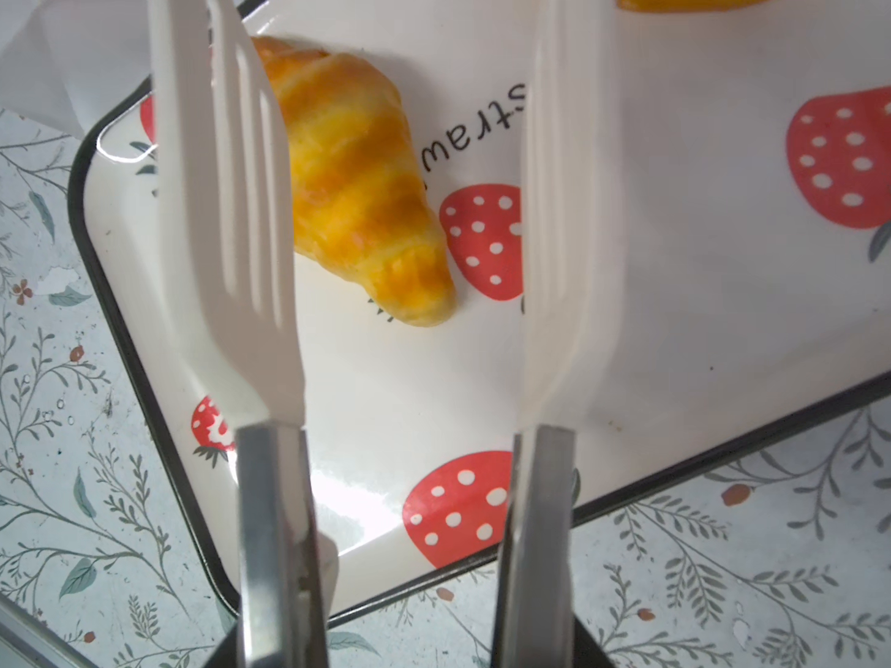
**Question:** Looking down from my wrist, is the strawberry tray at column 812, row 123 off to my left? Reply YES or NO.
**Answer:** NO

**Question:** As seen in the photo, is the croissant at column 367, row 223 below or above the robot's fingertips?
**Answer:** In the photo, the croissant at column 367, row 223 is above the robot's fingertips.

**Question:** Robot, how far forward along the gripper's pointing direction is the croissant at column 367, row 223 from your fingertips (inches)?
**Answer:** Looks like 4.2 inches.

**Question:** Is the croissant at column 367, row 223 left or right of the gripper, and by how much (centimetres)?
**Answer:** 1.5 centimetres to the left, more or less.

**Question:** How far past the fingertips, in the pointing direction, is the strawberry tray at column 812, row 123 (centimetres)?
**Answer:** 11.6 centimetres in the pointing direction.

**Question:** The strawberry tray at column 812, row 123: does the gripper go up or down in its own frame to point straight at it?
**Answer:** The gripper should go up.

